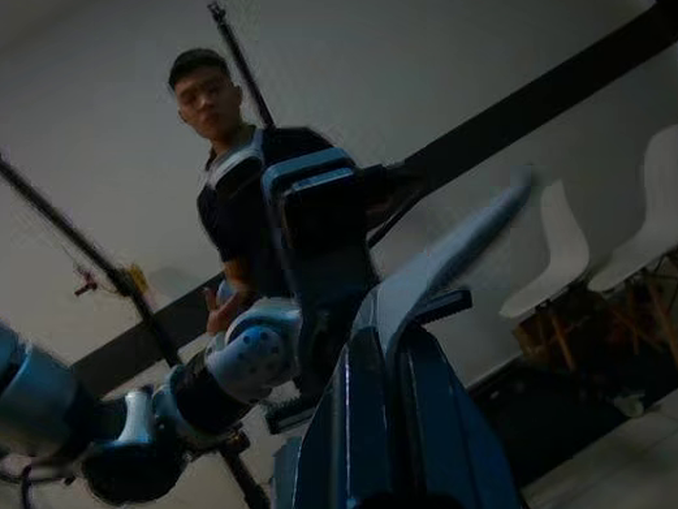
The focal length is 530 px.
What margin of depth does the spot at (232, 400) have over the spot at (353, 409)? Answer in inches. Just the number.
11.9
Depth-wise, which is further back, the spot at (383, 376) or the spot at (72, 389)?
spot at (72, 389)
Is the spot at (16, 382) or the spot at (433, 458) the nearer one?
spot at (433, 458)
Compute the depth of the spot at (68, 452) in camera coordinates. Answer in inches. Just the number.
13.6
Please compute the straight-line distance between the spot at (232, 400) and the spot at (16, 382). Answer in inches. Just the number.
5.3
